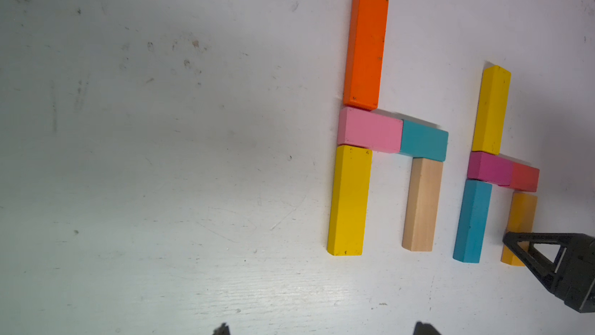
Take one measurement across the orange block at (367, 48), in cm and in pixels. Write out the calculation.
Real span ≈ 3.0 cm
Opposite edges: (348, 46), (383, 50)
Span in the image = √((383 - 348)² + (50 - 46)²) = 35 px
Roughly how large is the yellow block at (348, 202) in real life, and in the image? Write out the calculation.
Real span ≈ 8.8 cm
Opposite edges: (344, 255), (354, 147)
Span in the image = √((354 - 344)² + (255 - 147)²) = 108 px
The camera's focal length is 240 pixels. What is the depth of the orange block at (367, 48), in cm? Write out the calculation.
Distance = focal length · real span / span in the image = 240 · 3.0 / 35 = 20.6 cm
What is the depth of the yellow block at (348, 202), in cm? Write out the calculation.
Distance = focal length · real span / span in the image = 240 · 8.8 / 108 = 19.6 cm
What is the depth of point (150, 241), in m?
0.166
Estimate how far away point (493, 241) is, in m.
0.314
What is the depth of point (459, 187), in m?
0.281
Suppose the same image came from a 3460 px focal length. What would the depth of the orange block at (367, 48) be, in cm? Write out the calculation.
Distance = focal length · real span / span in the image = 3460 · 3.0 / 35 = 296.6 cm
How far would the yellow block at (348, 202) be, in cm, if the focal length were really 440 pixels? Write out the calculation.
Distance = focal length · real span / span in the image = 440 · 8.8 / 108 = 35.9 cm
